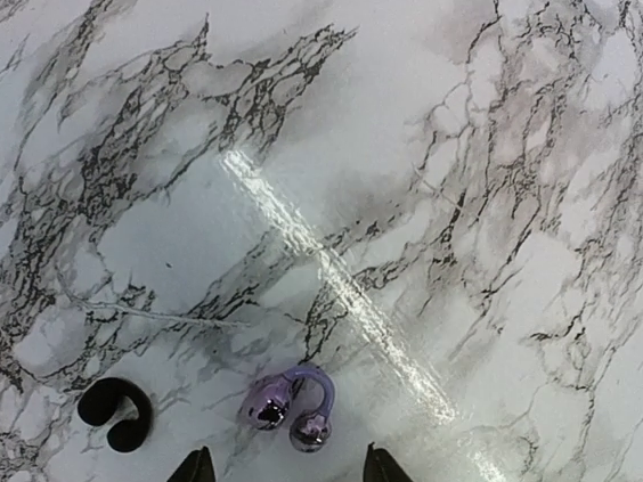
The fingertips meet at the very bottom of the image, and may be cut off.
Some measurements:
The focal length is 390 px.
**Relative move from jaws to the glossy silvery-lavender rounded earbud near x=267, y=406 in cm? Round it. Answer in a sentence.**
You'd move 1 cm to the left, 0 cm up and 2 cm forward.

**Can you see if the small earbud near x=99, y=403 is left of the fingertips? Yes or no?**
Yes.

**What forward distance along the approach axis separates the fingertips from the small earbud near x=99, y=403 in cm? Round it. Tell me briefly.**
2 cm ahead.

